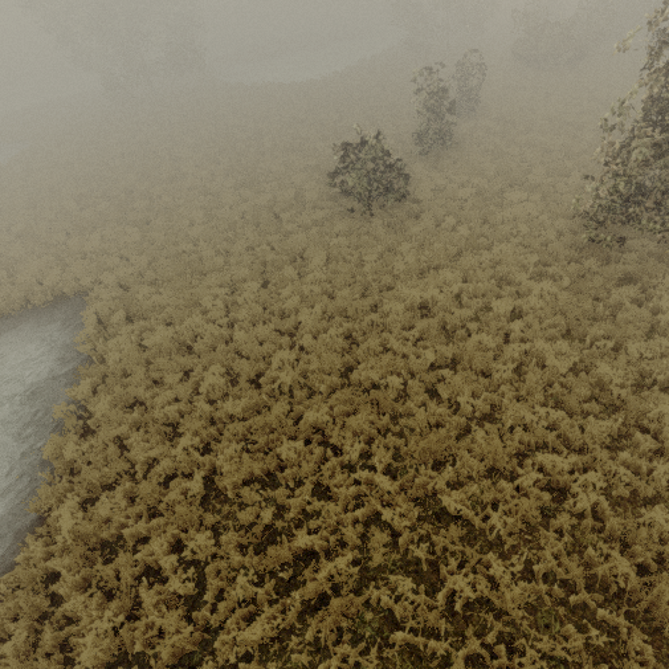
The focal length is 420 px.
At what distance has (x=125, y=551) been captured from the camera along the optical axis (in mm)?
8168

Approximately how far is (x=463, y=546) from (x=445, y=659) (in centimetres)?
161

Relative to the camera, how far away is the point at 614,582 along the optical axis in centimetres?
596

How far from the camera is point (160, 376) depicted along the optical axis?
11.3 m

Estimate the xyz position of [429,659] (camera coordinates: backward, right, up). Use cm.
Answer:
(-597, 138, -463)

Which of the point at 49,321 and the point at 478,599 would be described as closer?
the point at 478,599

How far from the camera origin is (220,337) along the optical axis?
12368mm

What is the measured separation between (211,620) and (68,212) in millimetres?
21806

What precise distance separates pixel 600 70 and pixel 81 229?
34.2 m

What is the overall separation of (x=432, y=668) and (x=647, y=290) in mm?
10641

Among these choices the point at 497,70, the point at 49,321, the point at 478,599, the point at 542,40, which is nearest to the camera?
the point at 478,599

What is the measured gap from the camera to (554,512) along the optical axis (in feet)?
23.4

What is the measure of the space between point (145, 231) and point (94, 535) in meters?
14.1

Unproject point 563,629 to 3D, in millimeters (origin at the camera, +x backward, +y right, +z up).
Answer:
(-5752, 3258, -4182)

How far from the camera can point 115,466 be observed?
9.13 m

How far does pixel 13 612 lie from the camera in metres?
7.64

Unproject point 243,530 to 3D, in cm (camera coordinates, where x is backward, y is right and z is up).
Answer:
(-782, -161, -353)

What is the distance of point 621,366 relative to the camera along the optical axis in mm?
8586

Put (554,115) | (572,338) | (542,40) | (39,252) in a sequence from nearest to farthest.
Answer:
(572,338) < (39,252) < (554,115) < (542,40)

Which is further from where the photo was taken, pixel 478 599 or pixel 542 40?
pixel 542 40

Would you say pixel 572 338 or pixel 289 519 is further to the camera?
pixel 572 338

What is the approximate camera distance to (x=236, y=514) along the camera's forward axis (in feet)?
25.7

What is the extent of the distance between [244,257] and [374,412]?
853 centimetres
